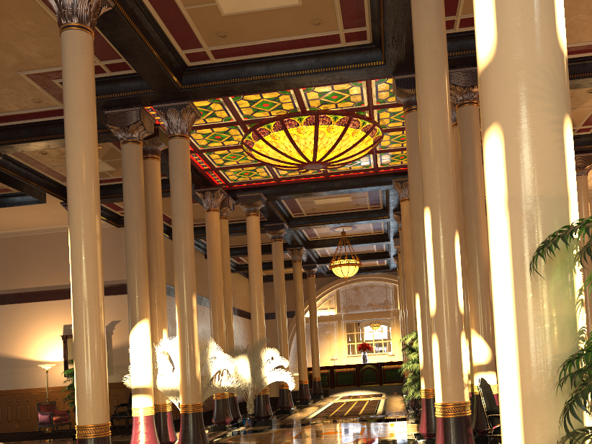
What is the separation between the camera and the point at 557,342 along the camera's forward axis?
227 cm

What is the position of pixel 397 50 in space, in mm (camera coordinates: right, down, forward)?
(1448, -2441, 9719)

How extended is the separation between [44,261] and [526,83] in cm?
1963

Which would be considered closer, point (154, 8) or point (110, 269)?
point (154, 8)

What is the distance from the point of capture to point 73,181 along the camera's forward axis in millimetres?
7258

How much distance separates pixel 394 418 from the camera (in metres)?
14.5

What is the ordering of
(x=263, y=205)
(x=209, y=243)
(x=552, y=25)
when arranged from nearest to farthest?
(x=552, y=25) < (x=209, y=243) < (x=263, y=205)

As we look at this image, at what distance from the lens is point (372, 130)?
13058mm

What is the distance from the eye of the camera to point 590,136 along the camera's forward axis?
47.6 ft

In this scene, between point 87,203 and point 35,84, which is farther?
point 35,84

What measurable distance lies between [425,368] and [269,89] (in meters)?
5.16

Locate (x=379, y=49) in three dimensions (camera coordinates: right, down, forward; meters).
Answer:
(1.25, -2.57, 10.15)

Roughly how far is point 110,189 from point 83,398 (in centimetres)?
1001

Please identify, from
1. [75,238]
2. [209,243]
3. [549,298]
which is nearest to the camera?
[549,298]

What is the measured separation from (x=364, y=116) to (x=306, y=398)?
12851 millimetres

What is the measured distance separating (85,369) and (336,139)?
746 centimetres

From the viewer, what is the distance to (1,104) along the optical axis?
1144cm

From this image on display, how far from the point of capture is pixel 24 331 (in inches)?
773

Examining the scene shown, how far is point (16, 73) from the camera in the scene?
10.4m

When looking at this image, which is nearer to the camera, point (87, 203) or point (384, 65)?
point (87, 203)

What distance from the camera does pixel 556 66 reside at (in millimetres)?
2529

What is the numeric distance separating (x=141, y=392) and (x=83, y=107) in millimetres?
4799

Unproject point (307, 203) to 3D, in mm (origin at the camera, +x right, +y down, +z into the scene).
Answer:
(344, -511, 18912)
